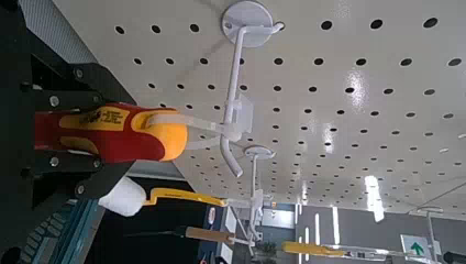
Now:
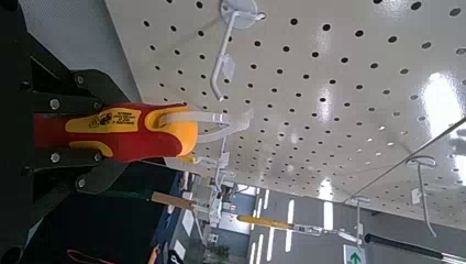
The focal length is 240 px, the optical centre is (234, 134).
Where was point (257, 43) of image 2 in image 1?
[278, 60]
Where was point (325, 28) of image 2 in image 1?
[375, 25]
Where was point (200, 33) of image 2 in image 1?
[203, 61]
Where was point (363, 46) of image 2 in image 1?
[436, 39]
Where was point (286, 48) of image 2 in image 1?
[318, 61]
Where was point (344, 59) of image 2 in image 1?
[405, 62]
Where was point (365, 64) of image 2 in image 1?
[439, 62]
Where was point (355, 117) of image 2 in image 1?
[423, 127]
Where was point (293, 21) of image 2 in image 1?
[326, 25]
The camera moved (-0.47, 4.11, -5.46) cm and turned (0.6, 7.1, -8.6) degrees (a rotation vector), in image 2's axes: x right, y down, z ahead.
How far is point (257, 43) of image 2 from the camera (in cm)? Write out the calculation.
In image 1: (278, 60)
Lens distortion: small
Without the rotation = (278, 60) rotated by (-0.6, -7.1, 8.6) degrees = (258, 69)
Shift in y = 69 - 43 = 26 px
Pixels from centre = 69 - 134 = -65 px
Depth = (focal length · move down - pixels from centre · move ahead) / shift = (240 · 4.11 - (-65) · (-5.46)) / 26 = (986.4 - 354.9) / 26 = 631.5 / 26 = 24.3 cm
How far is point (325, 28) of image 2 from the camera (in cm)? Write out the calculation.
In image 1: (375, 25)
Lens distortion: small
Without the rotation = (375, 25) rotated by (-0.6, -7.1, 8.6) degrees = (350, 54)
Shift in y = 54 - 28 = 26 px
Pixels from centre = 54 - 134 = -80 px
Depth = (focal length · move down - pixels from centre · move ahead) / shift = (240 · 4.11 - (-80) · (-5.46)) / 26 = (986.4 - 436.8) / 26 = 549.6 / 26 = 21.1 cm
